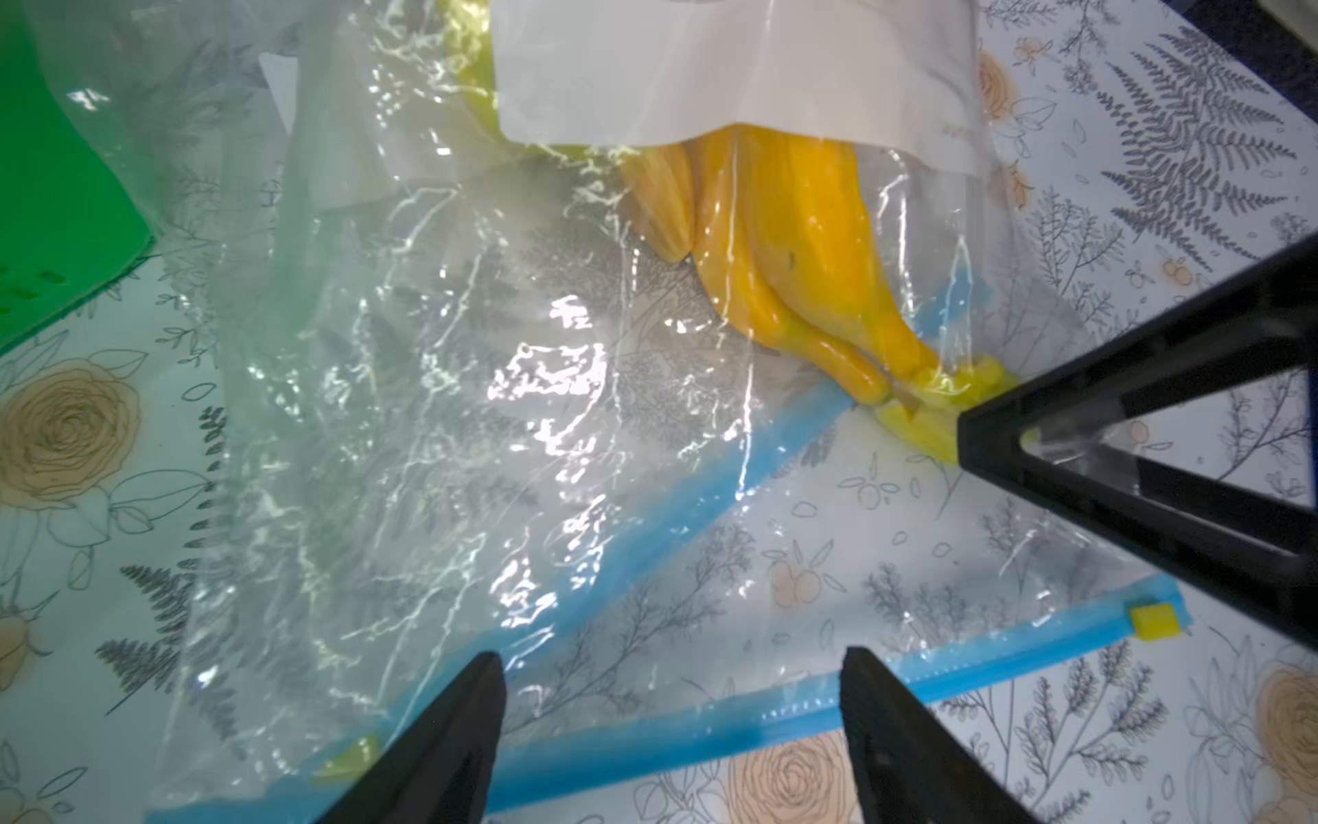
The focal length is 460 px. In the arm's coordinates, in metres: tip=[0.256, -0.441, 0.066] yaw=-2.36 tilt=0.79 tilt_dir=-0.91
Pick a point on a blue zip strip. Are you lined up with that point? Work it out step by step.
Blue zip strip: pixel (734, 725)
Going straight down, the gripper lands at: (646, 636)
Gap right in the image: about 0.026 m
Gap up in the image: about -0.023 m
Image right, in the arm's axes = (cos(yaw), sin(yaw)) = (cos(-2.36), sin(-2.36)) = (-0.710, -0.704)
Image up, in the arm's axes = (-sin(yaw), cos(yaw)) = (0.704, -0.710)
Move = gap right * image right + gap up * image up = 0.026 * (-0.710, -0.704) + (-0.023) * (0.704, -0.710) = (-0.035, -0.002) m
Target = tip + move = (0.256, -0.441) + (-0.035, -0.002) = (0.221, -0.443) m
Length of the move = sqrt((-0.035)^2 + (-0.002)^2) = 0.035 m
Lined up (within 0.02 m)? 0.035 >= 0.02, so no
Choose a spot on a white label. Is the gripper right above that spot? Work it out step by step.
White label: pixel (858, 78)
Going straight down, the gripper lands at: (646, 636)
Gap right in the image: about 0.045 m
Gap up in the image: about 0.128 m
Image right, in the arm's axes = (cos(yaw), sin(yaw)) = (cos(-2.36), sin(-2.36)) = (-0.710, -0.704)
Image up, in the arm's axes = (-sin(yaw), cos(yaw)) = (0.704, -0.710)
Move = gap right * image right + gap up * image up = 0.045 * (-0.710, -0.704) + 0.128 * (0.704, -0.710) = (0.058, -0.123) m
Target = tip + move = (0.256, -0.441) + (0.058, -0.123) = (0.314, -0.564) m
Length of the move = sqrt(0.058^2 + (-0.123)^2) = 0.136 m
Lined up (within 0.02 m)? 0.136 >= 0.02, so no
